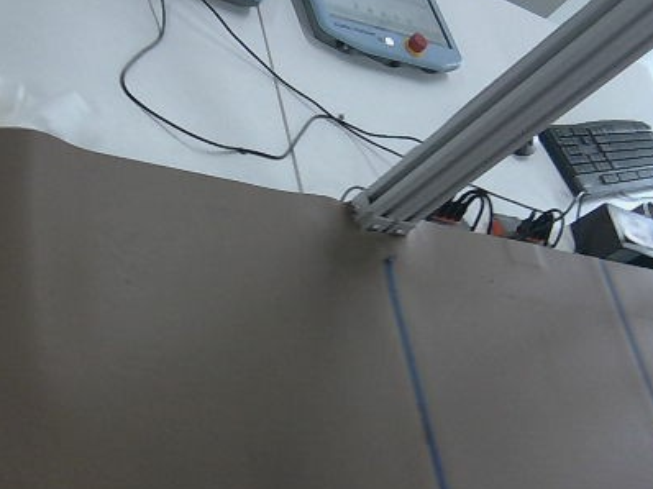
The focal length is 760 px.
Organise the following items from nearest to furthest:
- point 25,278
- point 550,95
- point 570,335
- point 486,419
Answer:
point 25,278 → point 550,95 → point 486,419 → point 570,335

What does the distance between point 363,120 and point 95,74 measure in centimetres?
37.0

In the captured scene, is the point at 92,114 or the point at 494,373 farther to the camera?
the point at 92,114

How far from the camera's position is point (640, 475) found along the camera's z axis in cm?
76.0

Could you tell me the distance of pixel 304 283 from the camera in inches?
25.87

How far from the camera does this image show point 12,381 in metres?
0.469

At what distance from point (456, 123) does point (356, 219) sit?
12.9cm

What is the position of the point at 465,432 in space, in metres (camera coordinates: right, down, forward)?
(0.118, 0.160, 0.663)

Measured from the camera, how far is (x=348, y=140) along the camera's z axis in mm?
988

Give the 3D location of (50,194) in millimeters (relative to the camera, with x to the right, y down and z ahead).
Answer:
(-209, -38, 563)

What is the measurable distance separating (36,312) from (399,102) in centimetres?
71.5

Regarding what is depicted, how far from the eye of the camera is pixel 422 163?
28.42 inches

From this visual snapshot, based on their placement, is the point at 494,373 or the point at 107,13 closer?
the point at 494,373

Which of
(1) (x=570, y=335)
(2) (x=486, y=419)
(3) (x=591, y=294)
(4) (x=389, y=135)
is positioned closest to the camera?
(2) (x=486, y=419)

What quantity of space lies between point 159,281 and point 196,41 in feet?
1.493

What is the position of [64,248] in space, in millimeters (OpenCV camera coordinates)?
(-191, 3, 544)

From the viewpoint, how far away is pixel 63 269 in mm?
534

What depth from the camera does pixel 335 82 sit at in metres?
1.044

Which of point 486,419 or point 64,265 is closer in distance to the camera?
point 64,265

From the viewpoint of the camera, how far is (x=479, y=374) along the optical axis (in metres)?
0.713

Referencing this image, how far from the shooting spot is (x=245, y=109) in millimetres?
914

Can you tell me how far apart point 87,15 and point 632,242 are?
2.375ft

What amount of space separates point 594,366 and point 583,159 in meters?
0.507
